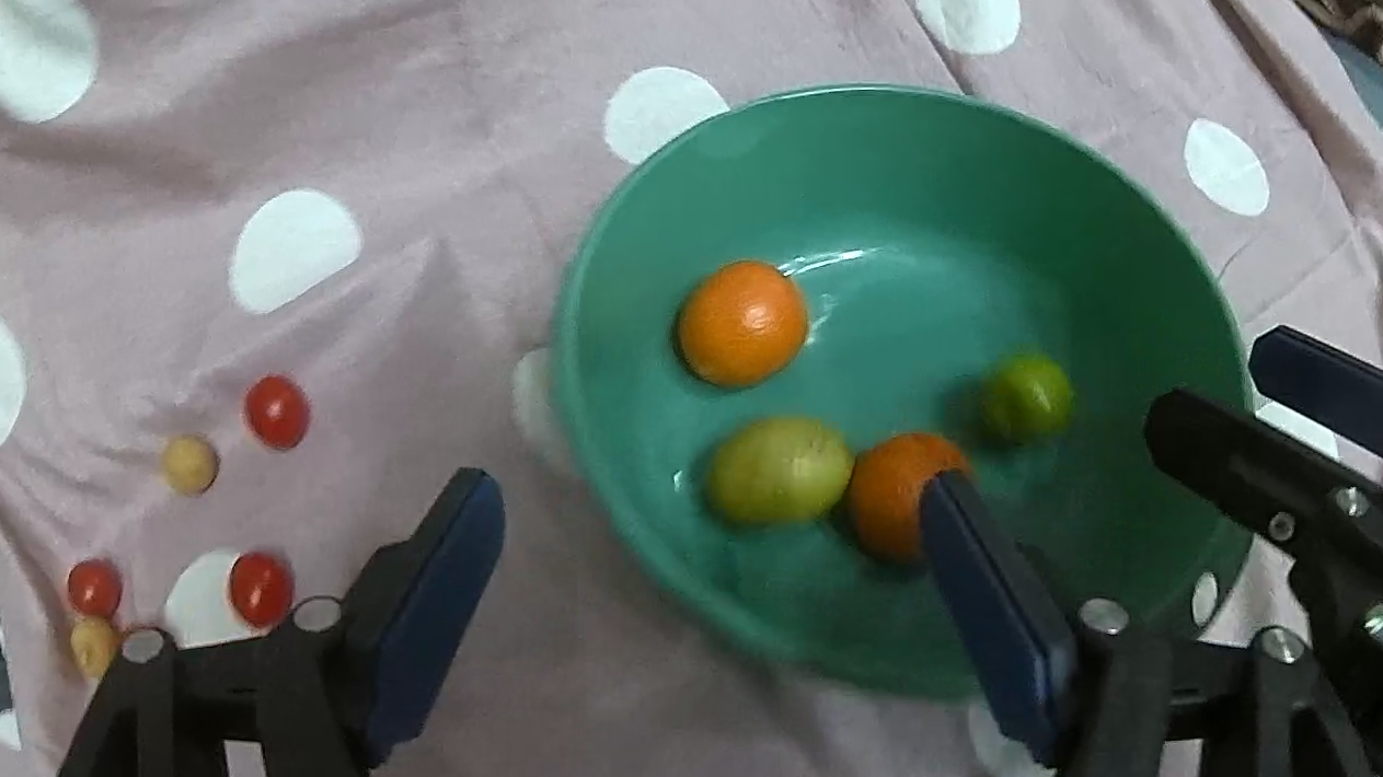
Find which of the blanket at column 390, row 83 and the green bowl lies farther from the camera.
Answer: the blanket
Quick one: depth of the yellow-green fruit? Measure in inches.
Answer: 7.5 inches
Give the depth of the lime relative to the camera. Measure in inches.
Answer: 8.1 inches
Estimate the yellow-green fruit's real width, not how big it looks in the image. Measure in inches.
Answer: 1.8 inches
